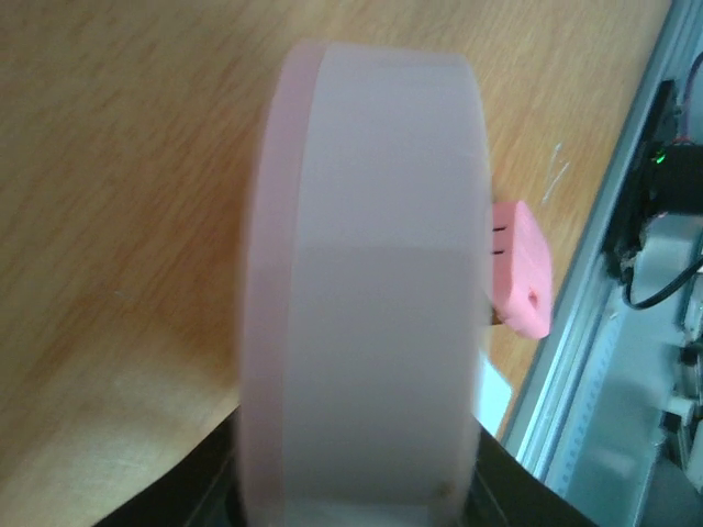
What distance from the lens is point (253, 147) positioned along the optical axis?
0.122 metres

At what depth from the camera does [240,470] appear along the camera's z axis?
6.4 cm

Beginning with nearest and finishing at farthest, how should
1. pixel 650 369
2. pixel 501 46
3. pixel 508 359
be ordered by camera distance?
pixel 501 46, pixel 508 359, pixel 650 369

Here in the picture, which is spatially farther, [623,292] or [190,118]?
[623,292]

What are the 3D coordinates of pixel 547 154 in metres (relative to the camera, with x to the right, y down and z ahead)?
(0.121, -0.064, 0.259)

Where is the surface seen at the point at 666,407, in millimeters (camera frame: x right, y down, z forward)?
(523, 243, 700)

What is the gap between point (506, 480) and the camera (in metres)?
0.061

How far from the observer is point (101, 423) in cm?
10.5

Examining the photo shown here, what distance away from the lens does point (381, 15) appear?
149 millimetres

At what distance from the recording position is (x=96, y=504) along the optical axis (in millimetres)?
106

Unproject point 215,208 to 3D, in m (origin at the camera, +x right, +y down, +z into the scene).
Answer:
(-0.036, -0.014, 0.117)

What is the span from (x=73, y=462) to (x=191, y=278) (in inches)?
2.02

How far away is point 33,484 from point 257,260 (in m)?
0.088

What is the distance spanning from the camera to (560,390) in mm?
335

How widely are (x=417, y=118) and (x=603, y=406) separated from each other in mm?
468

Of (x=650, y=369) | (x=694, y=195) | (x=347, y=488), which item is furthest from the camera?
(x=650, y=369)

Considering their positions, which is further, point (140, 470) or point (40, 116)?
point (140, 470)

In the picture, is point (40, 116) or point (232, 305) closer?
point (40, 116)

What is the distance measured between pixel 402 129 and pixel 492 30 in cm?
17.6

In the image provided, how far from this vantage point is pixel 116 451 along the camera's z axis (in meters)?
0.108

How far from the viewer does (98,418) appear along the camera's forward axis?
0.341ft

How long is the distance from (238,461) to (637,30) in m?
0.433

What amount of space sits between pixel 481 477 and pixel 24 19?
11.6cm
